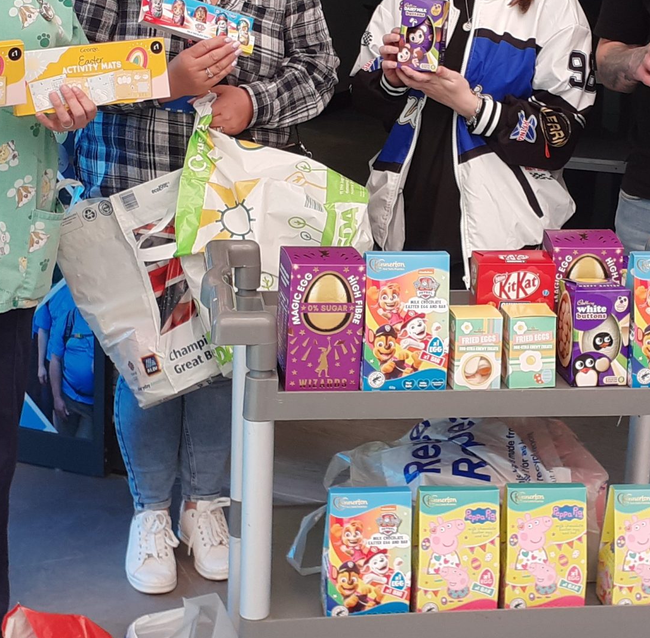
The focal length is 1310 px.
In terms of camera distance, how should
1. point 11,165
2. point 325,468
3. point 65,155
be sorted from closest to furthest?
point 11,165, point 65,155, point 325,468

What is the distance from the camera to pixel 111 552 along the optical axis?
337 centimetres

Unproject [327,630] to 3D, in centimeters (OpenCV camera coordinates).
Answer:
(0, 46, 193)

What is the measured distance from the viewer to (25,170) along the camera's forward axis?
251 centimetres

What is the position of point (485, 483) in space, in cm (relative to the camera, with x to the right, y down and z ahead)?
(26, 27, 215)

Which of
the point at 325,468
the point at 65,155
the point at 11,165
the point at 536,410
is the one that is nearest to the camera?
the point at 536,410

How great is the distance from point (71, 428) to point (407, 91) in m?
1.59

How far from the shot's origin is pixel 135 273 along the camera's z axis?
284 cm

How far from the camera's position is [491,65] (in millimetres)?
2667

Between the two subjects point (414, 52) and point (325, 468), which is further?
point (325, 468)

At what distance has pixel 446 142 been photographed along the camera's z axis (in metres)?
2.75

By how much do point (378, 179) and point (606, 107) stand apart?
3361 millimetres

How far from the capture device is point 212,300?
2.10 metres

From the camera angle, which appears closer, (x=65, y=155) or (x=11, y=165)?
(x=11, y=165)

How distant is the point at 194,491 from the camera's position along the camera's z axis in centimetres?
332

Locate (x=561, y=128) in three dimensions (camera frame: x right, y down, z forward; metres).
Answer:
(0.48, -0.39, 2.66)

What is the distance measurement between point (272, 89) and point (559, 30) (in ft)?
2.09

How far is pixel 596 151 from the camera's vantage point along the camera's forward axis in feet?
13.1

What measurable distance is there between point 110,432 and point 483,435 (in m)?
1.77

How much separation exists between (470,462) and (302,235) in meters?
0.67

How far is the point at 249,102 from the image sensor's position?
9.28 feet

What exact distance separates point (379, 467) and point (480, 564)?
316mm

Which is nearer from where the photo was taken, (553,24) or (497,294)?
(497,294)
